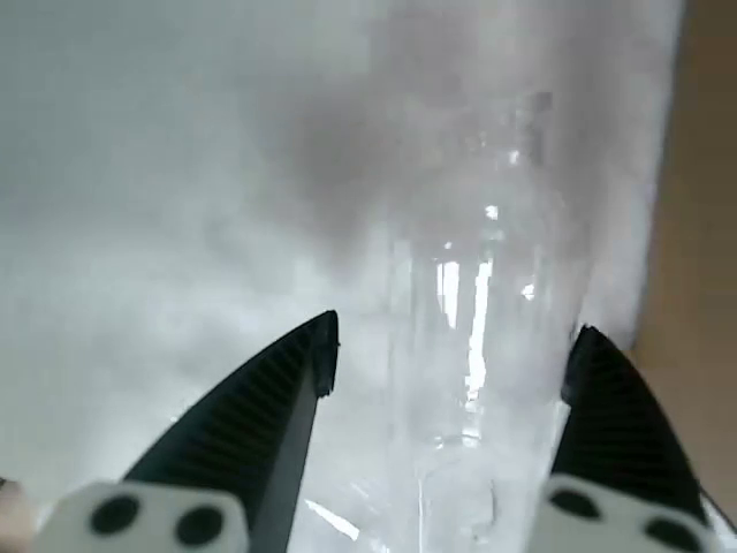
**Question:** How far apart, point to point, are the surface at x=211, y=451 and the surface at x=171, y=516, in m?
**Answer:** Somewhere around 0.017 metres.

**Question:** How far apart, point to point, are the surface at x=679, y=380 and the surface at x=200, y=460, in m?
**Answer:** Somewhere around 0.149 metres.

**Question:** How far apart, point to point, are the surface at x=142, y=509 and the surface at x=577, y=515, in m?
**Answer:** Somewhere around 0.062 metres.

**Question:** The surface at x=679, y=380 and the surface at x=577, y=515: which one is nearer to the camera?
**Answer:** The surface at x=577, y=515 sits closer.

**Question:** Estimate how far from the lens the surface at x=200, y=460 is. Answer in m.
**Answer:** Roughly 0.087 metres.

